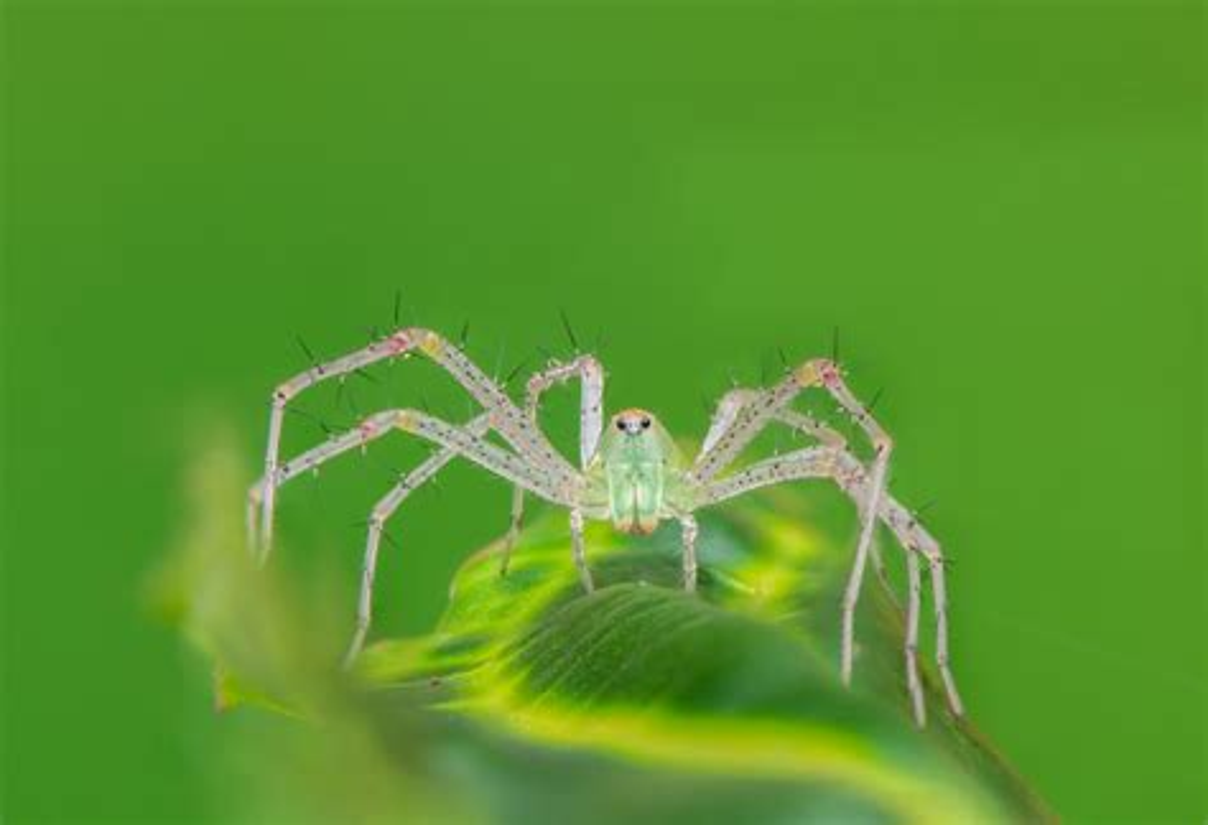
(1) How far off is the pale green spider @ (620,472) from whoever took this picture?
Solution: 0.095 m or so.
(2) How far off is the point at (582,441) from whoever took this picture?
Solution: 0.101 m or so.
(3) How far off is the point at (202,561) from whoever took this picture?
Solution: 0.065 m or so.
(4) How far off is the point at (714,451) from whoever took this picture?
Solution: 0.096 m or so.
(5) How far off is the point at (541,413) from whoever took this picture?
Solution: 0.100 m or so.
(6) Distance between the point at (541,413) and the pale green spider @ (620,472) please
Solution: 0.006 m
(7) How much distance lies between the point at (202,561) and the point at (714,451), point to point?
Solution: About 0.035 m.
